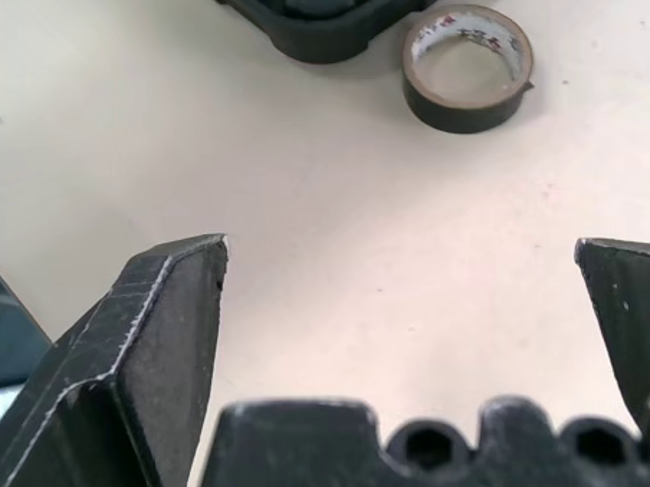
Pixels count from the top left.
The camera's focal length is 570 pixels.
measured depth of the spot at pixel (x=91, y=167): 9.3 inches
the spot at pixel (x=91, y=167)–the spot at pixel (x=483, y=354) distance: 6.7 inches
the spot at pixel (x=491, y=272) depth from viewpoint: 8.1 inches
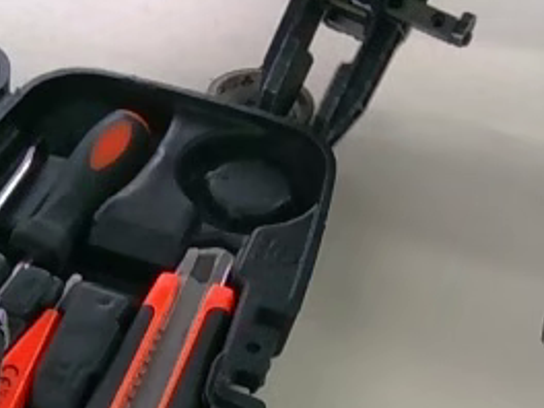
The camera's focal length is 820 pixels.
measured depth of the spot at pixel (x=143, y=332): 10.4 inches
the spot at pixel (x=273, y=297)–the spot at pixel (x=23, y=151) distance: 5.1 inches
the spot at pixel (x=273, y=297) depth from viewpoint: 10.9 inches
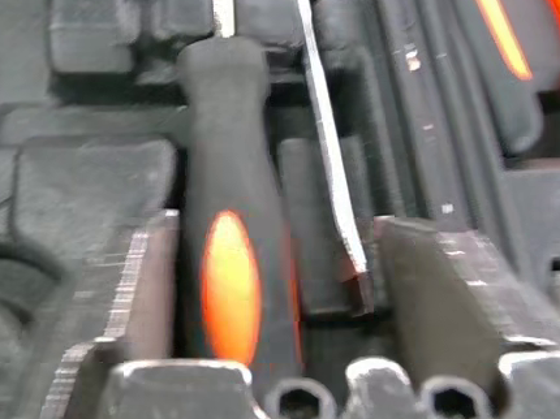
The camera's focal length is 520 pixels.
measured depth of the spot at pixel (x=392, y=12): 5.4 inches
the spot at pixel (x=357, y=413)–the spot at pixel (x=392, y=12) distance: 4.5 inches
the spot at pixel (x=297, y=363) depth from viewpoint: 4.0 inches
